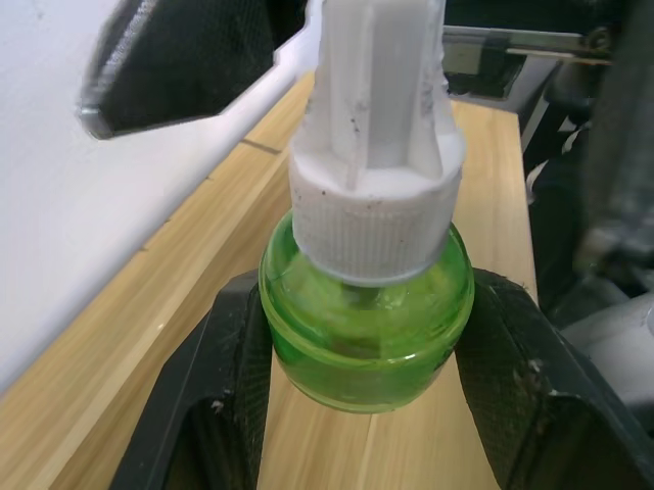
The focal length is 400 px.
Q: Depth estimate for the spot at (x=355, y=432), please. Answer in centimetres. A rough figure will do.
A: 23 centimetres
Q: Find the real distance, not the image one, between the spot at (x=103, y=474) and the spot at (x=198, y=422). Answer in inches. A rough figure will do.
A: 8 inches
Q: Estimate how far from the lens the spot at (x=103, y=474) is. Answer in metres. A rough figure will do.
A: 0.20 metres
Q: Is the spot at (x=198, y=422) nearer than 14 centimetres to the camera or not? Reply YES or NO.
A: YES
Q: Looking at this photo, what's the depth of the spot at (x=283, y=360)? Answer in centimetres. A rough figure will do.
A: 8 centimetres
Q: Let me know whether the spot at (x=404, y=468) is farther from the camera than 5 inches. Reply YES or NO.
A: YES
